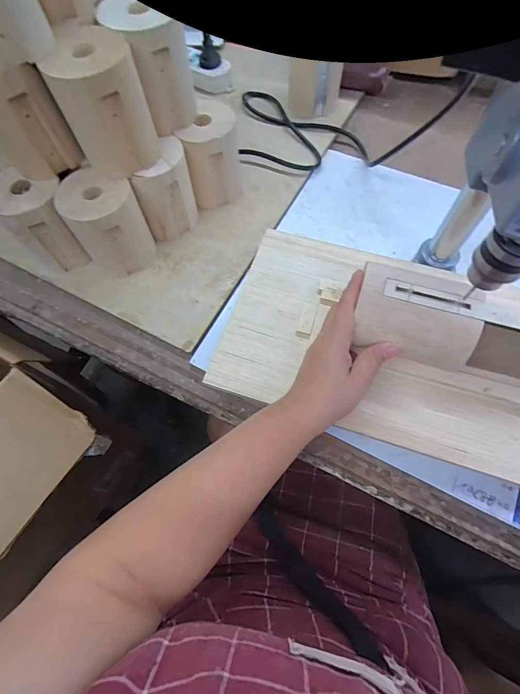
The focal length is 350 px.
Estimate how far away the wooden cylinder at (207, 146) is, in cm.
46.0
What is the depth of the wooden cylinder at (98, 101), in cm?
35.1
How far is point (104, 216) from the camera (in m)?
0.378
